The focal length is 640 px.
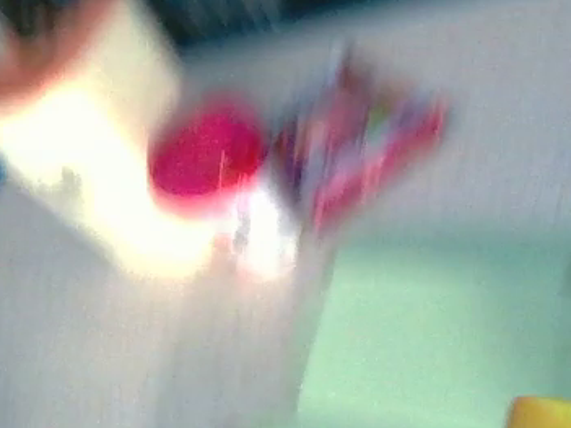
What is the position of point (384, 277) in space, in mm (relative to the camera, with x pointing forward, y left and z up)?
(445, -67, -43)

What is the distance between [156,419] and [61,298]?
0.641ft

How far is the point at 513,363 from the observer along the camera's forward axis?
37.1 cm

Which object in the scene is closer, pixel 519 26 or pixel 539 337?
pixel 539 337

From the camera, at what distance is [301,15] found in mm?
726

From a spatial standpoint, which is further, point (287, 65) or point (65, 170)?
point (287, 65)

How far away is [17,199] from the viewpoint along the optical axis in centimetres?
75.7

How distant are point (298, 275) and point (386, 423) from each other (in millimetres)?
134

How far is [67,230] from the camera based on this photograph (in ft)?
2.175

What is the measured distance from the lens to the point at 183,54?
2.710 ft

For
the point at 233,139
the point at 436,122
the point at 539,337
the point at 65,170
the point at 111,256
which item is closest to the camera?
the point at 539,337

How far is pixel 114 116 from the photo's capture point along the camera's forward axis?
0.452 m

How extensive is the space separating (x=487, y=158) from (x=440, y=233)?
6.9 cm

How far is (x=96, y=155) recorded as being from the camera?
452 mm

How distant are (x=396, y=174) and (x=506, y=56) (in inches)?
5.31

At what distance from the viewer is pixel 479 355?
382mm

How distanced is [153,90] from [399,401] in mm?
285

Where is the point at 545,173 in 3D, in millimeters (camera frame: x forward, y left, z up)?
(437, -171, 27)

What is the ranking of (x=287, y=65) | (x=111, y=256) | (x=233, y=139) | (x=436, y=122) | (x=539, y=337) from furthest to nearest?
(x=287, y=65) > (x=111, y=256) > (x=436, y=122) > (x=233, y=139) > (x=539, y=337)

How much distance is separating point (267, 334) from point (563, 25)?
33.2cm

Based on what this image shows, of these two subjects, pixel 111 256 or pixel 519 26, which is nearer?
pixel 519 26

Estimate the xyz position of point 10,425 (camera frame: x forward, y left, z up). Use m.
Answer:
(0.522, 0.232, -0.179)

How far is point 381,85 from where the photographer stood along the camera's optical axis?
55.8cm
